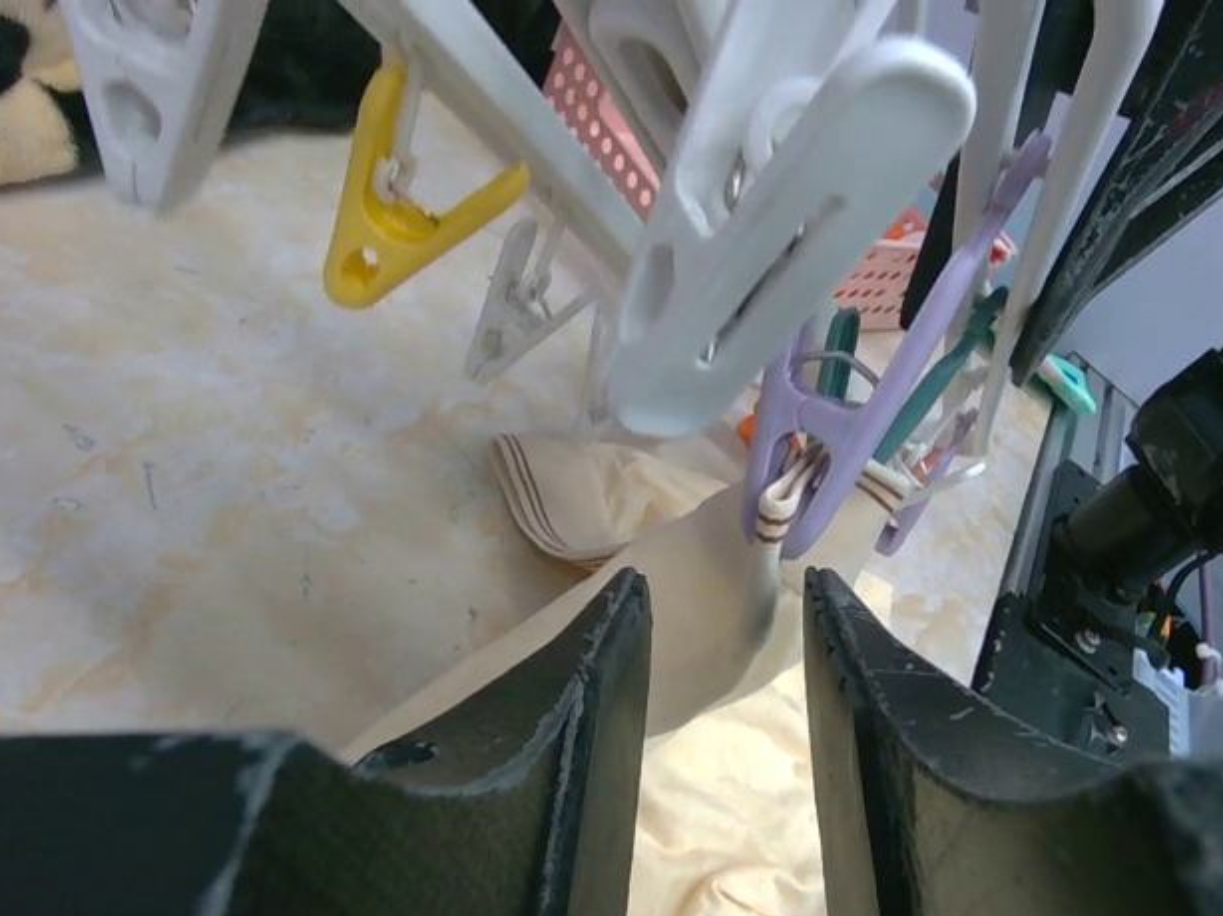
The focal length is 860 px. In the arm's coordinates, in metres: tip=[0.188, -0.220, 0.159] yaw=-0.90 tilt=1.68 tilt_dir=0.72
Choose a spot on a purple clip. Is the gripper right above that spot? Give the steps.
Purple clip: pixel (849, 427)
Spot straight below the gripper: (677, 649)
Gap right in the image ≈ 0.008 m
Gap up in the image ≈ 0.014 m
Image right, in the arm's axes = (cos(yaw), sin(yaw)) = (cos(-0.90), sin(-0.90)) = (0.622, -0.783)
Image up, in the arm's axes = (-sin(yaw), cos(yaw)) = (0.783, 0.622)
Move = gap right × image right + gap up × image up = 0.008 × (0.622, -0.783) + 0.014 × (0.783, 0.622) = (0.016, 0.002) m
New position = tip + move = (0.188, -0.220) + (0.016, 0.002) = (0.204, -0.218) m
Length of the move = √(0.016² + 0.002²) = 0.016 m
Lined up (within 0.02 m)? 0.016 < 0.02, so yes
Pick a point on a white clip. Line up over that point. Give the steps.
White clip: pixel (162, 50)
Spot straight below the gripper: (677, 649)
Gap right in the image ≈ -0.110 m
Gap up in the image ≈ 0.044 m
Image right, in the arm's axes = (cos(yaw), sin(yaw)) = (cos(-0.90), sin(-0.90)) = (0.622, -0.783)
Image up, in the arm's axes = (-sin(yaw), cos(yaw)) = (0.783, 0.622)
Move = gap right × image right + gap up × image up = -0.110 × (0.622, -0.783) + 0.044 × (0.783, 0.622) = (-0.034, 0.113) m
New position = tip + move = (0.188, -0.220) + (-0.034, 0.113) = (0.154, -0.107) m
Length of the move = √((-0.034)² + 0.113²) = 0.118 m
Already lined up (within 0.02 m)? 0.118 ≥ 0.02, so no
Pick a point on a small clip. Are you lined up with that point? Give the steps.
Small clip: pixel (391, 237)
Spot straight below the gripper: (677, 649)
Gap right in the image ≈ -0.076 m
Gap up in the image ≈ 0.075 m
Image right, in the arm's axes = (cos(yaw), sin(yaw)) = (cos(-0.90), sin(-0.90)) = (0.622, -0.783)
Image up, in the arm's axes = (-sin(yaw), cos(yaw)) = (0.783, 0.622)
Move = gap right × image right + gap up × image up = -0.076 × (0.622, -0.783) + 0.075 × (0.783, 0.622) = (0.011, 0.106) m
New position = tip + move = (0.188, -0.220) + (0.011, 0.106) = (0.199, -0.114) m
Length of the move = √(0.011² + 0.106²) = 0.107 m
Lined up (within 0.02 m)? 0.107 ≥ 0.02, so no
